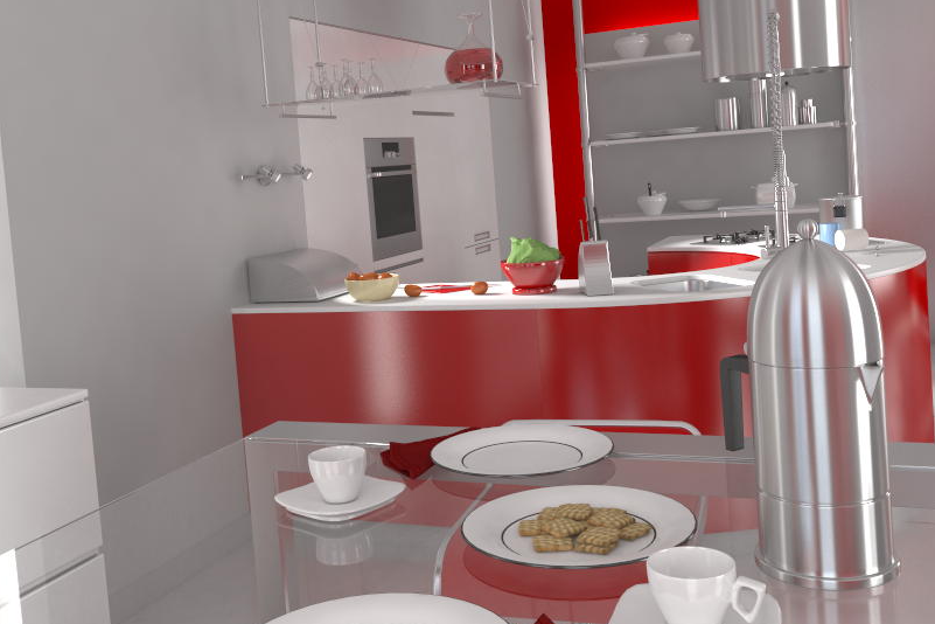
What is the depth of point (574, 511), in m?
0.995
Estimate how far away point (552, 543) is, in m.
0.936
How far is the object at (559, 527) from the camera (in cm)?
95.9
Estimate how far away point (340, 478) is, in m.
1.089
